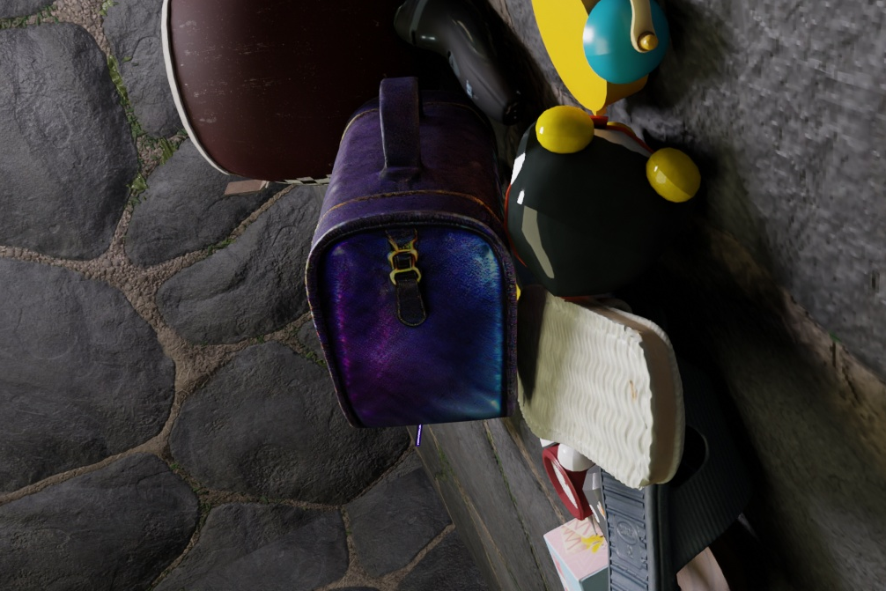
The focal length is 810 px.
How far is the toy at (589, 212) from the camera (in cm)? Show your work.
Opposite edges: (627, 126), (551, 294)
Physical size ≈ 10.5 cm
Size in pixels = √((627 - 551)² + (294 - 126)²) = 184 px
Depth = focal length × physical size / size in pixels = 810 × 10.5 / 184 = 46.2 cm
